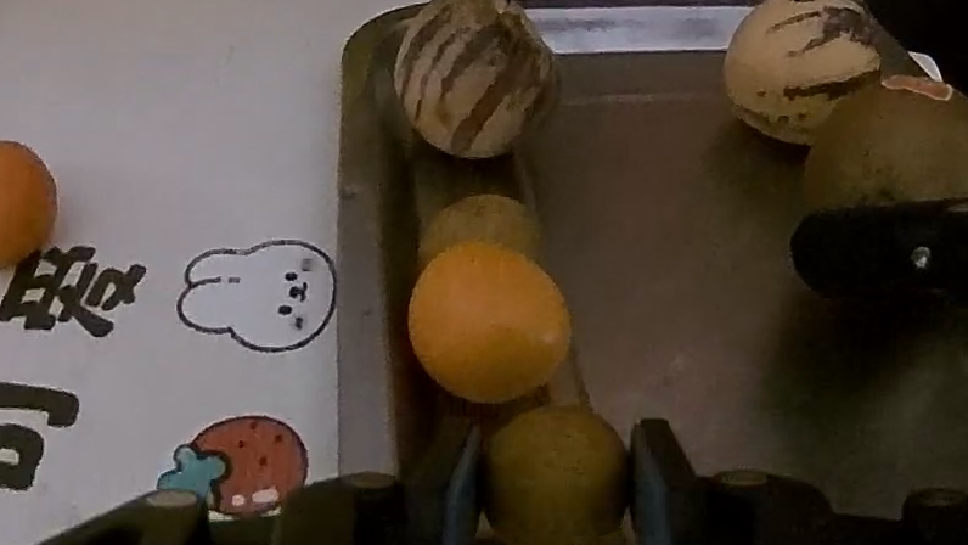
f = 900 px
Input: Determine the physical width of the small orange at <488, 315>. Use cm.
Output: 3.4
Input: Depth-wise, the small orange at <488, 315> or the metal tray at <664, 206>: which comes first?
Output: small orange
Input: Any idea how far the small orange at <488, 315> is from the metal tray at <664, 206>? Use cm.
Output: 9.5
